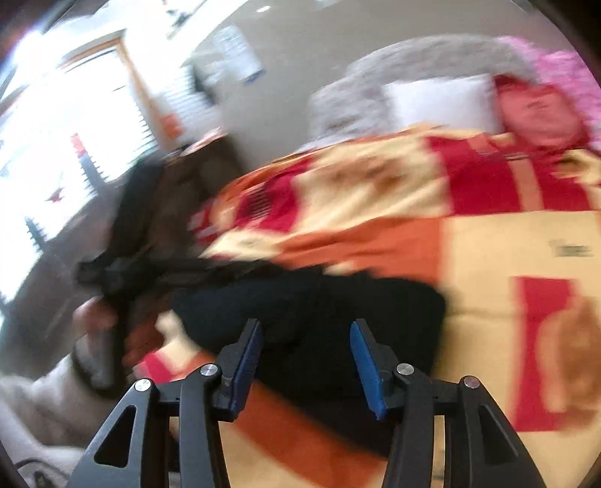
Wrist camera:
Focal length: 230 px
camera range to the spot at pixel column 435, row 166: 26.8 cm.
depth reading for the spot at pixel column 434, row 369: 14.9 cm.
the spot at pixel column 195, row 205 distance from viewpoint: 232.1 cm.
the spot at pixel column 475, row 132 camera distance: 34.3 cm.
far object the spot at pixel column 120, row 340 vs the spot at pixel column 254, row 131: The spot at pixel column 254, row 131.
